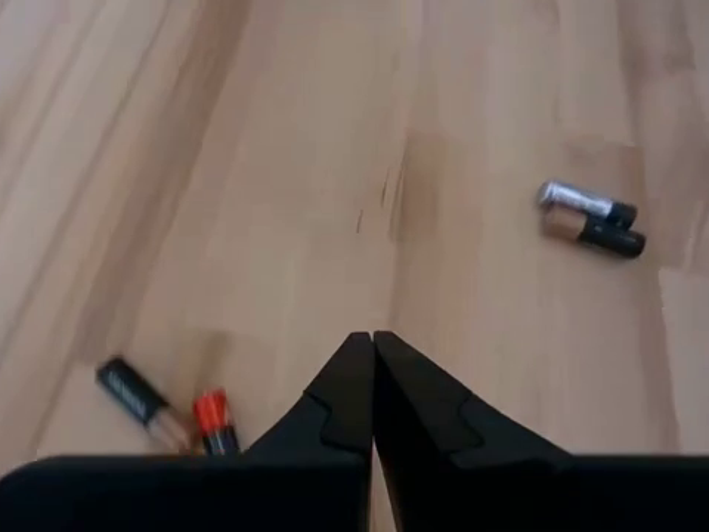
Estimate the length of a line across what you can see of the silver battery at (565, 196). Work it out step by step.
Real span ≈ 3.8 cm
Edge pixels: (539, 191), (611, 206)
Apparent span = √((611 − 539)² + (206 − 191)²) = 74 px
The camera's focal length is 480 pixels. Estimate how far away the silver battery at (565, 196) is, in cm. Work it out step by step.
Depth = focal length × real span ÷ apparent span = 480 × 3.8 ÷ 74 = 24.6 cm
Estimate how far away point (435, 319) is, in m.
0.23
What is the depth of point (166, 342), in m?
0.21
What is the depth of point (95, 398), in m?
0.20
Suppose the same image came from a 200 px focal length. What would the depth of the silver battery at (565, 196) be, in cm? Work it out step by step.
Depth = focal length × real span ÷ apparent span = 200 × 3.8 ÷ 74 = 10.3 cm
